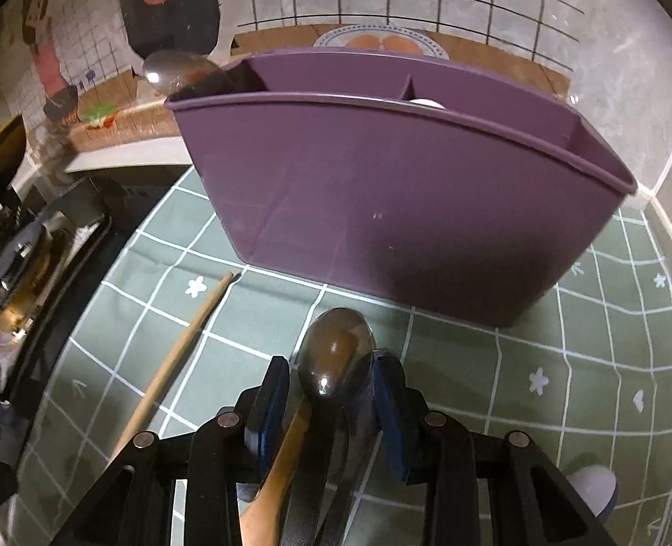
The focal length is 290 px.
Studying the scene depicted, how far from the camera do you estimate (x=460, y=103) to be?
0.397 feet

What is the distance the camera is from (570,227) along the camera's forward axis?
77mm

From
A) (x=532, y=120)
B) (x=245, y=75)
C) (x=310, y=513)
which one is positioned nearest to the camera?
(x=310, y=513)

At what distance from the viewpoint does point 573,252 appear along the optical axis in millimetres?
85

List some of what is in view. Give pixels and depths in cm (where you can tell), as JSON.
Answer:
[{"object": "green checked mat", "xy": [544, 374], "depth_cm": 11.9}, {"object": "wooden-handled utensil", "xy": [280, 465]}, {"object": "purple caddy", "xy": [407, 196], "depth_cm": 9.5}, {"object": "metal spoon", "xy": [334, 356], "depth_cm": 12.5}]

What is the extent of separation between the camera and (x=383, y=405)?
9.3 centimetres

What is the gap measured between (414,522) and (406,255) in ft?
0.384

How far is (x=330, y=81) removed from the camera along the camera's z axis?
5.27 inches

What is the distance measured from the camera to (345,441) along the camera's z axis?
10.9 cm

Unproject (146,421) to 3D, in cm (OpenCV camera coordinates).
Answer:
(-9.9, 7.6, 11.2)

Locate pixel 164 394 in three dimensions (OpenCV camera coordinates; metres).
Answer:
(-0.090, 0.062, 0.122)

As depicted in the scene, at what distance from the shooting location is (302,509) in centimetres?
8.9

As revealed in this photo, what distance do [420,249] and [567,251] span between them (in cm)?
6.2

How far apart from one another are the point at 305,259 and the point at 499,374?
0.380 feet

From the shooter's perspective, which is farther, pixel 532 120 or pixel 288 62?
pixel 288 62

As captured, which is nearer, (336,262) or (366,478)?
(366,478)

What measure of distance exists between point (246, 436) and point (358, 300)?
0.311ft

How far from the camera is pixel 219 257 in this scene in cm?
17.4
